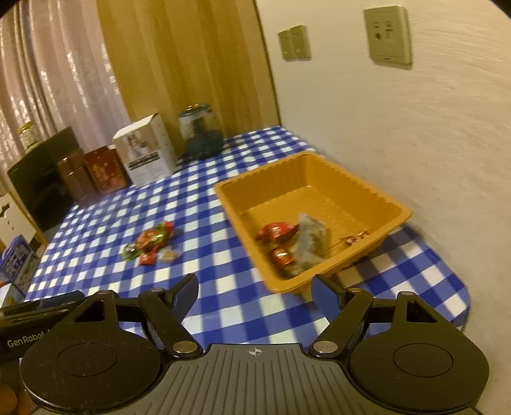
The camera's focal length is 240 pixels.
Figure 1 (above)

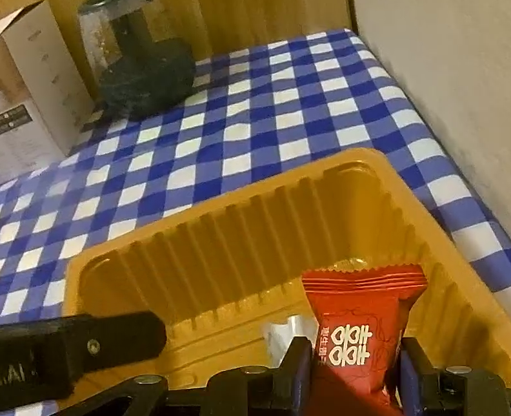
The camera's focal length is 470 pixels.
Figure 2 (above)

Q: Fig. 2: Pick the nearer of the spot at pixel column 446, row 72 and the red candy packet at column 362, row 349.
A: Pretty sure it's the red candy packet at column 362, row 349.
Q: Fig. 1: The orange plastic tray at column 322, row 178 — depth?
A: Maybe 43.4 cm.
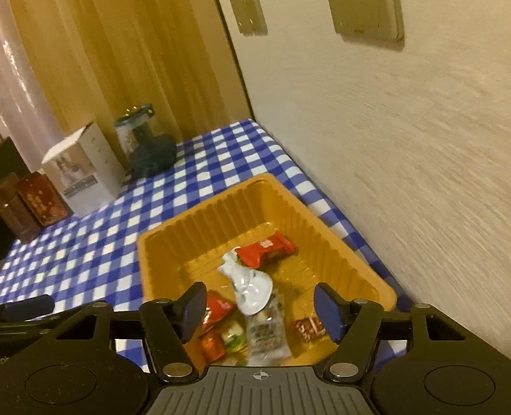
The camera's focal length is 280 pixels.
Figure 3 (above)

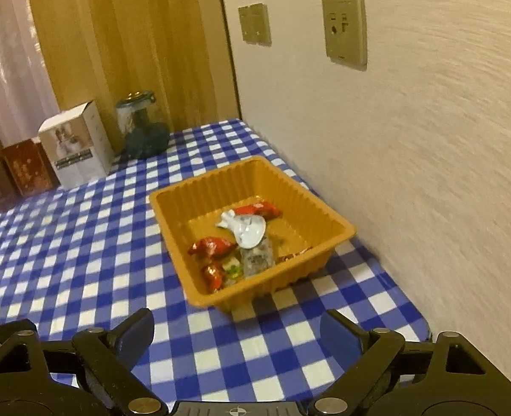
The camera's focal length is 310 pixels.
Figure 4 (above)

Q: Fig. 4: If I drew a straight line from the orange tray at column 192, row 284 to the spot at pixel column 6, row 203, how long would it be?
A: 72.5 cm
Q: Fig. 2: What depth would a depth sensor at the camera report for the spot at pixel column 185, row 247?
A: The camera is 30.0 cm from the spot at pixel column 185, row 247.
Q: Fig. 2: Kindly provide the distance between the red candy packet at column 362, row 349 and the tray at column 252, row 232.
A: Around 18.1 cm, point to point.
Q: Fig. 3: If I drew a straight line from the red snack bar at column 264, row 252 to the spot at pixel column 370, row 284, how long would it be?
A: About 14.6 cm apart.
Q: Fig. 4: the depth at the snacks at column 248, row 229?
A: Estimated at 45.3 cm.
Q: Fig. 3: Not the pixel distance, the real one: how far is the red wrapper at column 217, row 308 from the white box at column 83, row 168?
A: That's roughly 49.4 cm.
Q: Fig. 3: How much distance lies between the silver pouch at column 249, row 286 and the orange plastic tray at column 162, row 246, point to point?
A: The distance is about 15.1 cm.
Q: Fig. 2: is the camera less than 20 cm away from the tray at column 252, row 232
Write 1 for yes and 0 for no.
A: 0
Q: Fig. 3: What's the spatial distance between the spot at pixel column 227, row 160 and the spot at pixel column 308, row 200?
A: ~24.7 cm
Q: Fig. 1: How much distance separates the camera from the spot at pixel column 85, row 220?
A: 60.9 cm.
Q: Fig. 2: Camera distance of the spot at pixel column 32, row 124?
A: 54.4 cm, roughly.
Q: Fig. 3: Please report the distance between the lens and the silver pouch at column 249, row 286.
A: It's about 30.6 cm away.
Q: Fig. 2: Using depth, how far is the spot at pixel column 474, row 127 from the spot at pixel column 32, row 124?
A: My estimate is 49.0 cm.
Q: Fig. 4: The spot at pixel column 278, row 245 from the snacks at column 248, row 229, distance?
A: Somewhere around 5.3 cm.
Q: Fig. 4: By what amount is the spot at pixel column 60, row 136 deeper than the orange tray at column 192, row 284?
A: By about 31.7 cm.
